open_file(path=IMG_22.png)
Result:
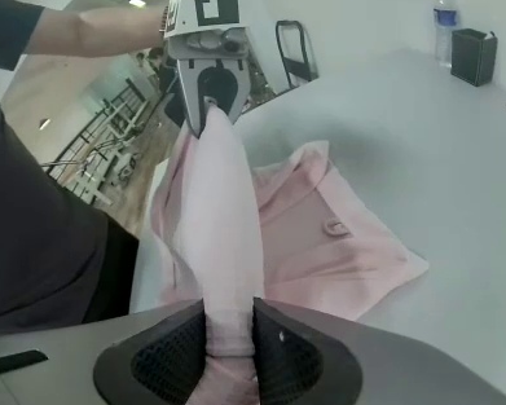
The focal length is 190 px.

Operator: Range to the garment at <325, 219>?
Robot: Roughly 11.1in
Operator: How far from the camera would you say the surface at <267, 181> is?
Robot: Roughly 13.7in
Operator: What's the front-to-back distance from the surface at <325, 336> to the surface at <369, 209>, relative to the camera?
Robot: Roughly 7.8in
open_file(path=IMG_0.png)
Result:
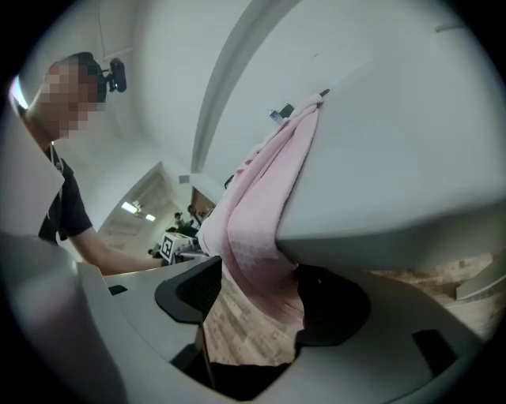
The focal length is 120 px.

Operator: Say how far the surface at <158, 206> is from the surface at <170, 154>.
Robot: Roughly 138.5in
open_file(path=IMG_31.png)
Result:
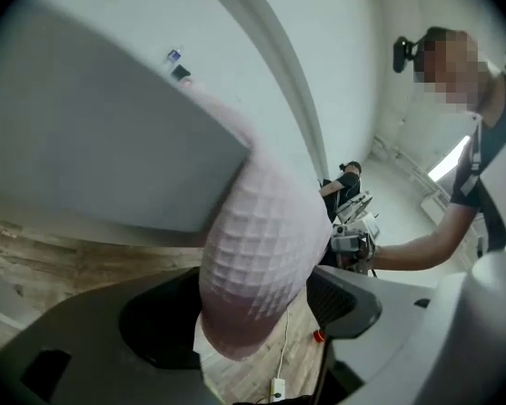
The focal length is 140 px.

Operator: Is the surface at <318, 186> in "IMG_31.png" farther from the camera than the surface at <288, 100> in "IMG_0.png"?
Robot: Yep
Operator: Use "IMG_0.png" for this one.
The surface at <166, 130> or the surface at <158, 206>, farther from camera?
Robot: The surface at <158, 206>
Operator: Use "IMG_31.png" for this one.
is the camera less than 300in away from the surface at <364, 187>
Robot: Yep
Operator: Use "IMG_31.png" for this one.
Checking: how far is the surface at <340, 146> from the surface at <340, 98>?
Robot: Roughly 33.0in
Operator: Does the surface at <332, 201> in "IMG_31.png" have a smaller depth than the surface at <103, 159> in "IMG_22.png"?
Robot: Yep
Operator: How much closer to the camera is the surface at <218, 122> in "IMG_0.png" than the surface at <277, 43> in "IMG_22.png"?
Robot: 13.0in
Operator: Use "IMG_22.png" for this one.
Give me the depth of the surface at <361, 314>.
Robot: Roughly 7.3in
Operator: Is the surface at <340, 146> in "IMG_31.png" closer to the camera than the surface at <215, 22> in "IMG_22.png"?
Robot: Nope
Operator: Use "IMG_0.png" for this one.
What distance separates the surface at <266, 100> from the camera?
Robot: Roughly 30.6in
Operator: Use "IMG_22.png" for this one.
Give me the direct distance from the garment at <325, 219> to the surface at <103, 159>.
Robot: Roughly 174.9in
